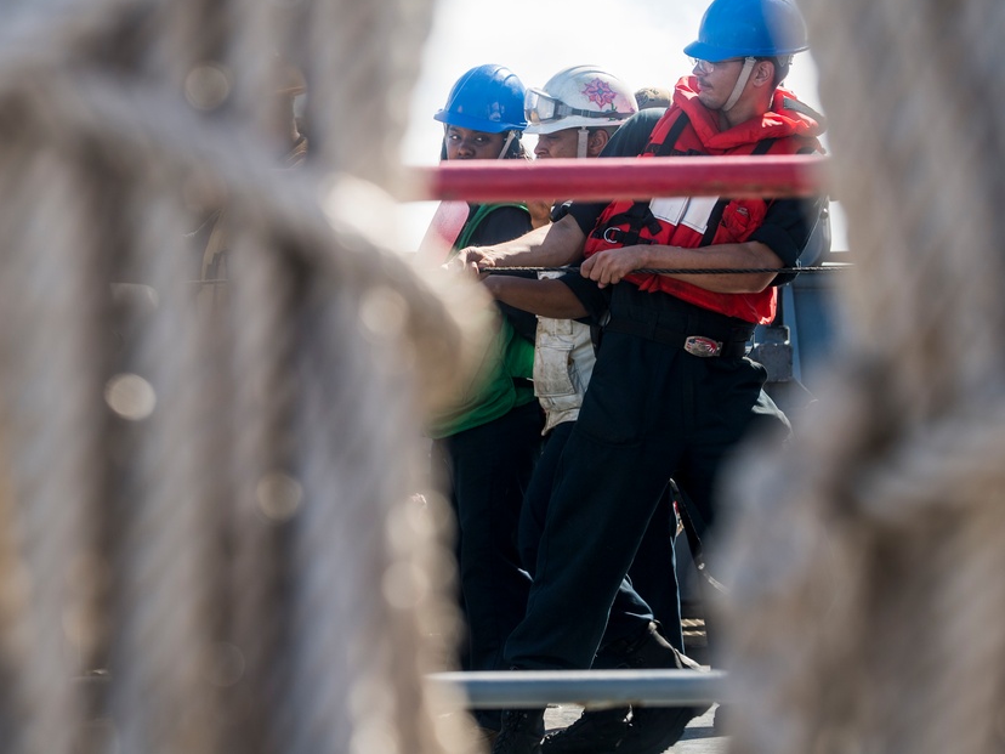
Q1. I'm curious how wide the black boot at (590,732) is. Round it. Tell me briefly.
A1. It's about 0.1 metres across.

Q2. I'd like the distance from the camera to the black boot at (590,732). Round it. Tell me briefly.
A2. Roughly 4.5 metres.

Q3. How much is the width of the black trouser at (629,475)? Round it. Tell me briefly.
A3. Approximately 0.4 metres.

